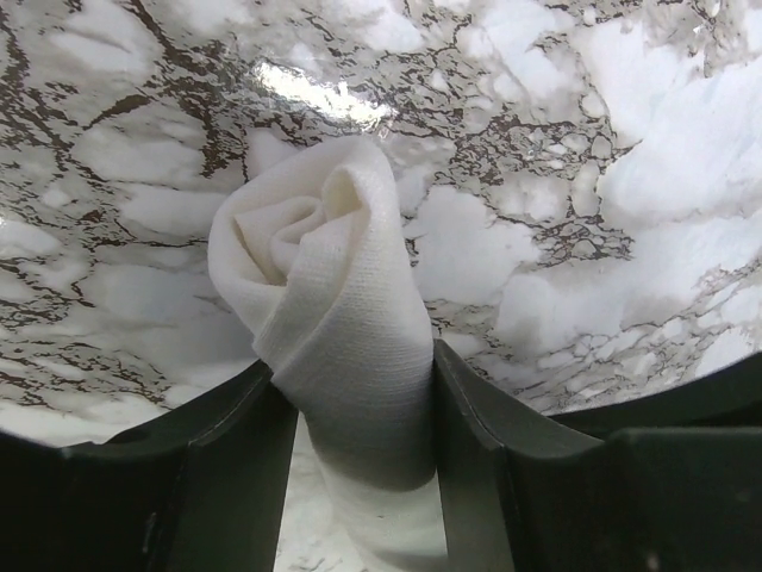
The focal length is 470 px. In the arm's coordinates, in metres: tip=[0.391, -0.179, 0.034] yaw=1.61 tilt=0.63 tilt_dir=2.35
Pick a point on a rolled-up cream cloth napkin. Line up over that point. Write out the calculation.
Rolled-up cream cloth napkin: pixel (311, 262)
Where the gripper would land: (364, 350)
Gap right in the image ~ -0.021 m
Gap up in the image ~ 0.042 m
Image right, in the arm's axes = (cos(yaw), sin(yaw)) = (cos(1.61), sin(1.61)) = (-0.039, 0.999)
Image up, in the arm's axes = (-sin(yaw), cos(yaw)) = (-0.999, -0.039)
Move = gap right * image right + gap up * image up = -0.021 * (-0.039, 0.999) + 0.042 * (-0.999, -0.039) = (-0.041, -0.023) m
Goal = tip + move = (0.391, -0.179) + (-0.041, -0.023) = (0.350, -0.202) m
Distance to move = sqrt((-0.041)**2 + (-0.023)**2) = 0.047 m
Lined up already (within 0.02 m)? 0.047 >= 0.02, so no
